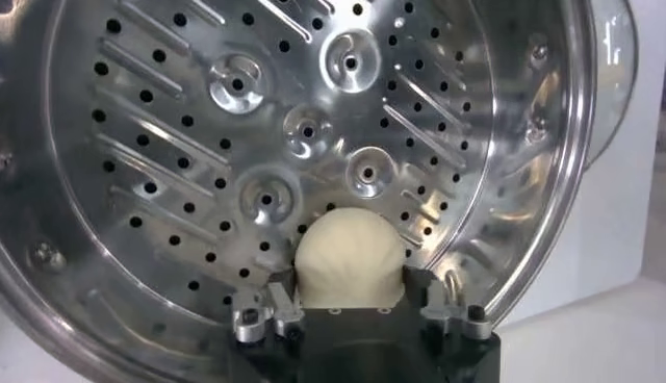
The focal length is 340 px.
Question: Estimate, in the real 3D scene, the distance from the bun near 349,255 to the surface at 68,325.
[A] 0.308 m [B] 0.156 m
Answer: B

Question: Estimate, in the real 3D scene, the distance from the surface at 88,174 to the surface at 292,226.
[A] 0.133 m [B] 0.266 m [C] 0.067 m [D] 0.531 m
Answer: A

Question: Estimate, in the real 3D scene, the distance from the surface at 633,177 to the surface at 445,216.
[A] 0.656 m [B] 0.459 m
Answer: B

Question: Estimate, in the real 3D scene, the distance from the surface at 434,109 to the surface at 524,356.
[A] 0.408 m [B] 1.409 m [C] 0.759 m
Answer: A

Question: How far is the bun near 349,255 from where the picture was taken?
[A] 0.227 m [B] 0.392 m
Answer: A

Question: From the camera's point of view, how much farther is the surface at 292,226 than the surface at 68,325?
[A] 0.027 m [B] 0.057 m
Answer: B

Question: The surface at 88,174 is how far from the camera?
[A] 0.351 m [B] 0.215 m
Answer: B

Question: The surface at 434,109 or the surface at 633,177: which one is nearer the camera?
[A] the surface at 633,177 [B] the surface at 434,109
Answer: B

